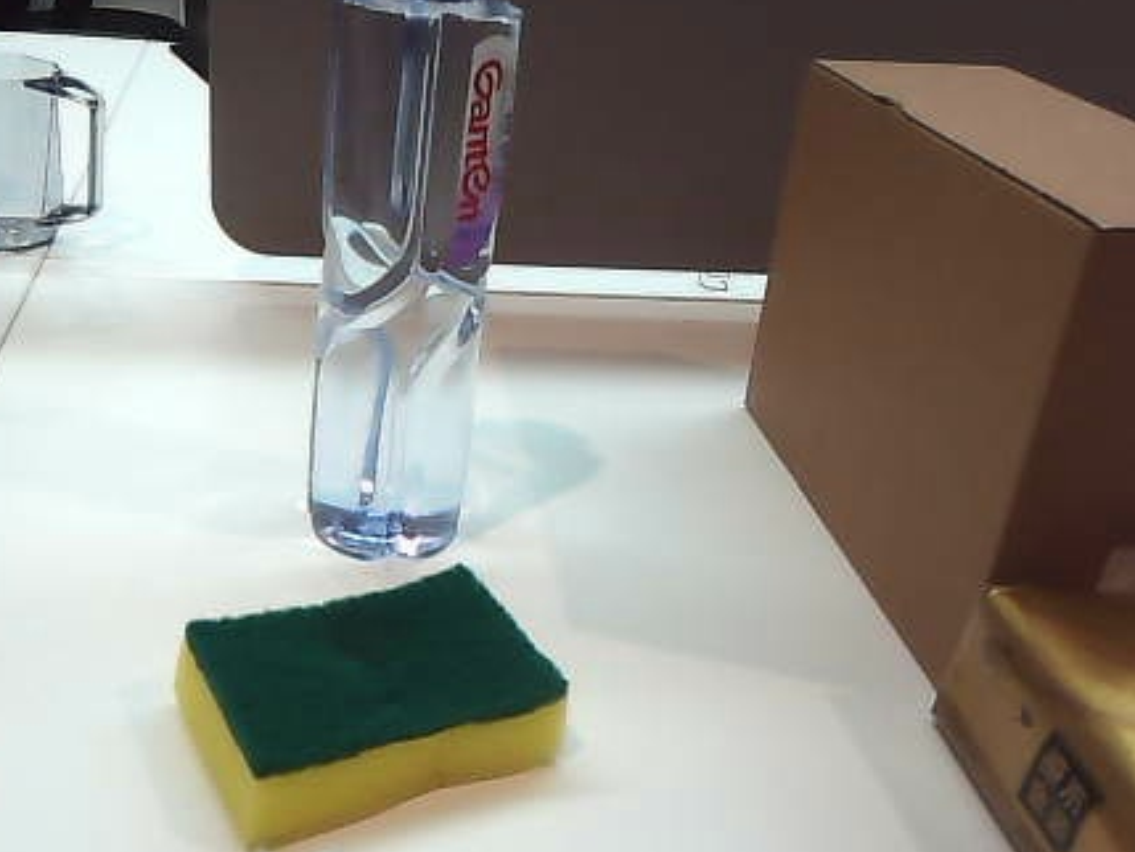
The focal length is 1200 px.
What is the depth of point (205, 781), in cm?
36.0
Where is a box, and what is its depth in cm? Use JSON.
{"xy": [996, 369], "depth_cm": 38.5}
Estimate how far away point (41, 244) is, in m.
0.752
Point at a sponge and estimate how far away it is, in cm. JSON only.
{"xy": [342, 707], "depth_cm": 35.3}
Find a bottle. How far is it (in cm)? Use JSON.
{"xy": [424, 43], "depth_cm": 38.0}
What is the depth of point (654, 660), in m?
0.430
